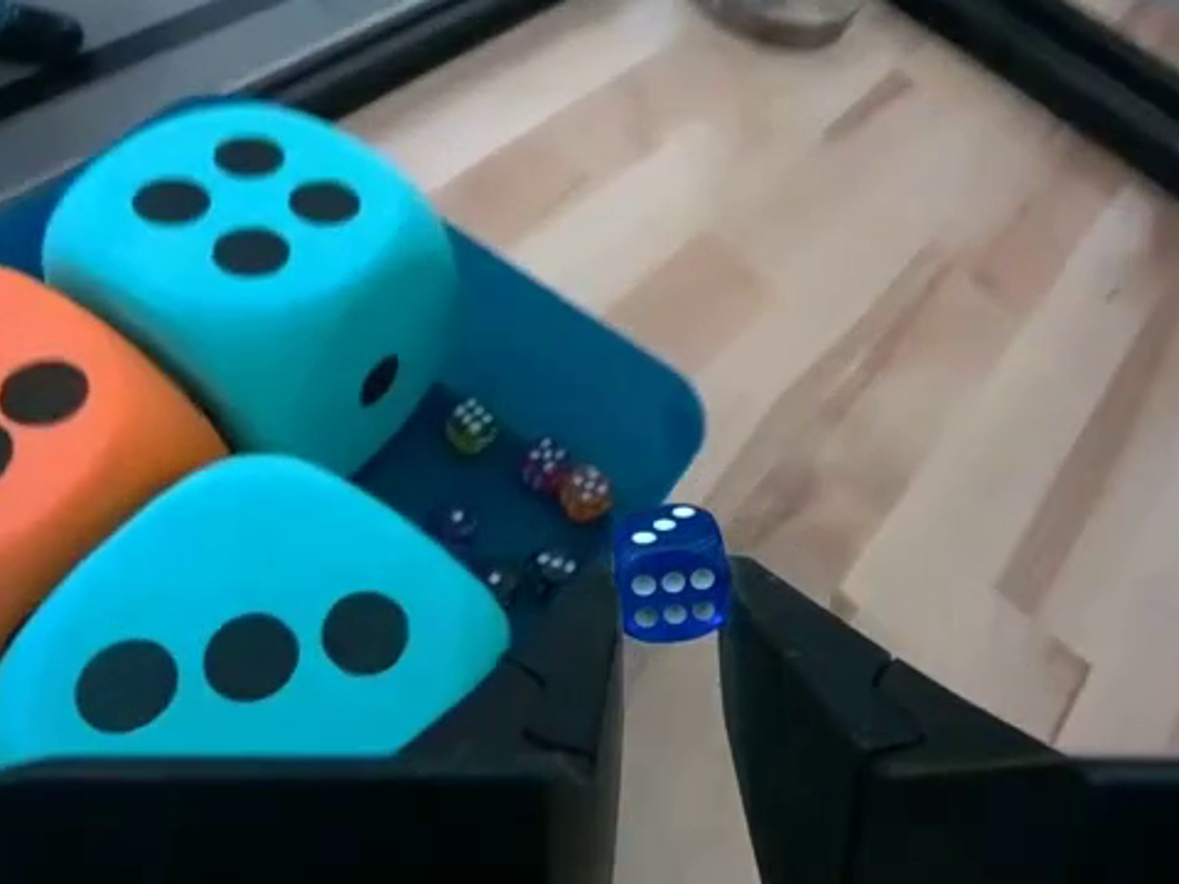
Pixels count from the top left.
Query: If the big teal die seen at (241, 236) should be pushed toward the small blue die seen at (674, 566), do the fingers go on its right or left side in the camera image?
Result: left
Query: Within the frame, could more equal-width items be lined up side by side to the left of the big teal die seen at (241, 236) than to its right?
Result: no
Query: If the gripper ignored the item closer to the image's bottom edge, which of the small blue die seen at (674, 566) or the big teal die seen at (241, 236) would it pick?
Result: the big teal die
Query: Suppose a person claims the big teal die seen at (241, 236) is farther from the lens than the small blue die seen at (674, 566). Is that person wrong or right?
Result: right
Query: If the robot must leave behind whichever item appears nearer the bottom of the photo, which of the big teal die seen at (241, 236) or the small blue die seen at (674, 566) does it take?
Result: the big teal die
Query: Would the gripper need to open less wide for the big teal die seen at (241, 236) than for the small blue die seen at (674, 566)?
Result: no
